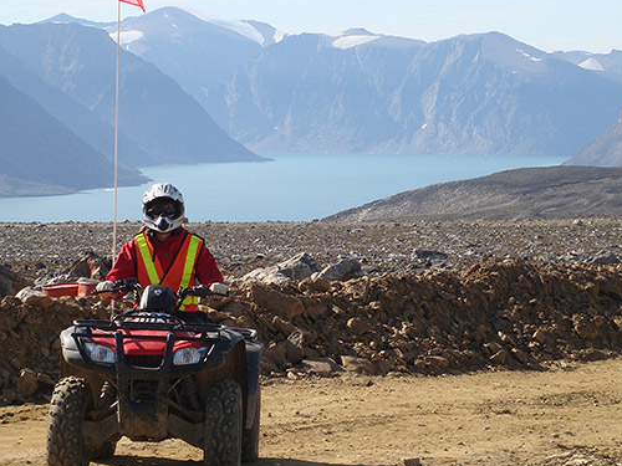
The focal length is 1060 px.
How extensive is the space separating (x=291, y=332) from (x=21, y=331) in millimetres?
3223

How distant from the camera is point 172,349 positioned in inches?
260

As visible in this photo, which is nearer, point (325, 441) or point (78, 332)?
point (78, 332)

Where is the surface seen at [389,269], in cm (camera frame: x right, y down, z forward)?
(207, 94, 2760)

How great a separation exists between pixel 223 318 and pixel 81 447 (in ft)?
18.7

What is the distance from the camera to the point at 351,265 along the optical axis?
19311 mm

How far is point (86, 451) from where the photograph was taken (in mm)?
7007

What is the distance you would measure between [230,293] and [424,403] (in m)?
3.46

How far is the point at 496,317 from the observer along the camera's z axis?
14.4 metres

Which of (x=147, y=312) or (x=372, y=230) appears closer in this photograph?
(x=147, y=312)

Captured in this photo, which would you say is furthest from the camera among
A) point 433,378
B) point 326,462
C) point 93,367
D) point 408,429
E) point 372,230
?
point 372,230

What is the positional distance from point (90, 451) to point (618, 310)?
33.3 ft

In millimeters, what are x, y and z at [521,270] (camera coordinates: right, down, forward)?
(3088, 547, 15410)

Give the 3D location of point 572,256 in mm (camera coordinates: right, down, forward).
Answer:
(7667, 692, 30784)

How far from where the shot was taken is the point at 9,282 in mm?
19308

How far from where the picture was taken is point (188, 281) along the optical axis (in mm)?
7426

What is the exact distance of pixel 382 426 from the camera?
9559mm

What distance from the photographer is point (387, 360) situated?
506 inches

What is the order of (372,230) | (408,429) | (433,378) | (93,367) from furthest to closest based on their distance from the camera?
(372,230)
(433,378)
(408,429)
(93,367)

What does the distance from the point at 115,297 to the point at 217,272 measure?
0.82 metres

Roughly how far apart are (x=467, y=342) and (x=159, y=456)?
637cm

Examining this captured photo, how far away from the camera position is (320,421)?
9.82 m

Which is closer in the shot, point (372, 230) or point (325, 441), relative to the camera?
point (325, 441)
